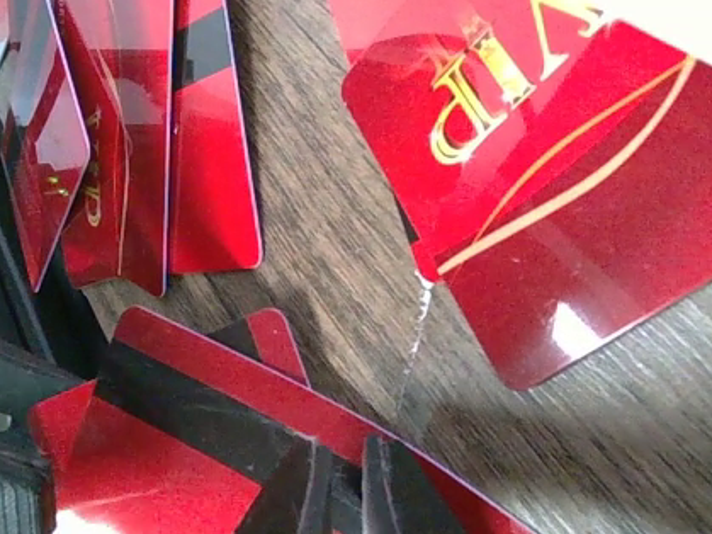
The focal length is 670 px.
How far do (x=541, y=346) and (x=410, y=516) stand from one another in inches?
1.04

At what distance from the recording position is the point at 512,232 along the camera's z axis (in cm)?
8.4

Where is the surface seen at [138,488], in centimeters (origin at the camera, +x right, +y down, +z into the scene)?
(-3.7, 3.8, 11.4)

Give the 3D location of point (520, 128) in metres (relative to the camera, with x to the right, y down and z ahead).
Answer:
(0.020, -0.017, 0.083)

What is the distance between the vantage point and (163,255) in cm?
14.1

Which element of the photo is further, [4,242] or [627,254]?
[4,242]

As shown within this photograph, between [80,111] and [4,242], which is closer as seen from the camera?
[80,111]

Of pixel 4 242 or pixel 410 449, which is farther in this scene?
pixel 4 242

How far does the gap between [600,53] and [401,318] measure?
45mm

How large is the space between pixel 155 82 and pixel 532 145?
8.4cm

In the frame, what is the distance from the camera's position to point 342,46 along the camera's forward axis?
10.3 cm

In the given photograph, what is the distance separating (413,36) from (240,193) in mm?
45

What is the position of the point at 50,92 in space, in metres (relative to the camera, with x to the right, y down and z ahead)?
(-0.081, -0.046, 0.170)

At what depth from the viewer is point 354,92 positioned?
0.331 feet

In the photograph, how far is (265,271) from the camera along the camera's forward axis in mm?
121

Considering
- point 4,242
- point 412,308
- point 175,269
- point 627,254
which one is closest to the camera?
point 627,254

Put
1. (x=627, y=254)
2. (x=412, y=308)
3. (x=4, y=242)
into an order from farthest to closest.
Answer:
(x=4, y=242), (x=412, y=308), (x=627, y=254)

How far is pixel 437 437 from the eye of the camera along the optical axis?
0.315 feet

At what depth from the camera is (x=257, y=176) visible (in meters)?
0.121

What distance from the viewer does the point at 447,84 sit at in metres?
0.090

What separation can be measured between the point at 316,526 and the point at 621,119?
0.057m

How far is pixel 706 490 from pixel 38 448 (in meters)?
0.108

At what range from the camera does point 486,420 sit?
9.0 centimetres
